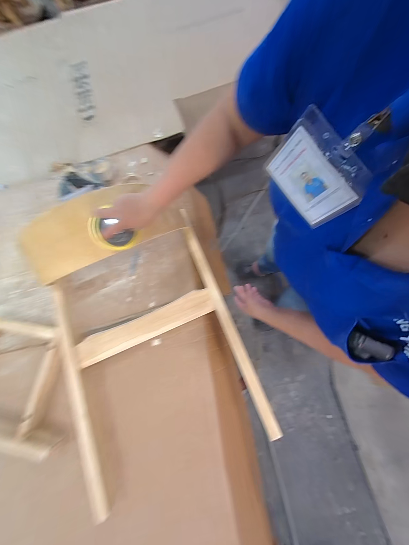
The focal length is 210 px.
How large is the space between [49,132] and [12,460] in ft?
4.615

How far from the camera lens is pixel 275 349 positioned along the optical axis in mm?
1303

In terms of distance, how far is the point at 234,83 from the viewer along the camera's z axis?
1046 millimetres

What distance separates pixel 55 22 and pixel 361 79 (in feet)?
6.774

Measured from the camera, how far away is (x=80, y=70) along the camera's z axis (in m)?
1.185

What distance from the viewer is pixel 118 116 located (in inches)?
37.16

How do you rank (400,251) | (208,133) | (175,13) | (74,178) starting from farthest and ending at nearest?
(175,13), (74,178), (208,133), (400,251)

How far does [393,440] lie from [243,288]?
1.366m

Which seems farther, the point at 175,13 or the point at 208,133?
the point at 175,13

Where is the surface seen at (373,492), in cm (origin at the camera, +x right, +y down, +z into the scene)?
(87.5, 114.4, 111.7)

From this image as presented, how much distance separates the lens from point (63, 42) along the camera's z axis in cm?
131.9

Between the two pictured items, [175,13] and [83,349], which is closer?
[83,349]

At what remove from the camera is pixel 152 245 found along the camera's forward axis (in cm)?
80.1

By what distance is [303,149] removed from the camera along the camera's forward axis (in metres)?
0.220

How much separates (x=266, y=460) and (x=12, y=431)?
3.780ft

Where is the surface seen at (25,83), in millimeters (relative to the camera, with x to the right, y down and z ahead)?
(-1016, -1072, 1208)

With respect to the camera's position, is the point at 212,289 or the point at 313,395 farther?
the point at 313,395

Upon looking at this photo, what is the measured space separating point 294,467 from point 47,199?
1801 mm

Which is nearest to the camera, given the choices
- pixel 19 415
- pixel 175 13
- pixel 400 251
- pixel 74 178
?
pixel 400 251

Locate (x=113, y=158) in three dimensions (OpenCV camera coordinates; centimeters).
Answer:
(-40.0, -50.3, 94.2)

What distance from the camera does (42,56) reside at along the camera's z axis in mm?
1273

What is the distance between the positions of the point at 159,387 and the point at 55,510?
41.0 centimetres

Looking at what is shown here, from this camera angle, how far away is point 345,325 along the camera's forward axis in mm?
261
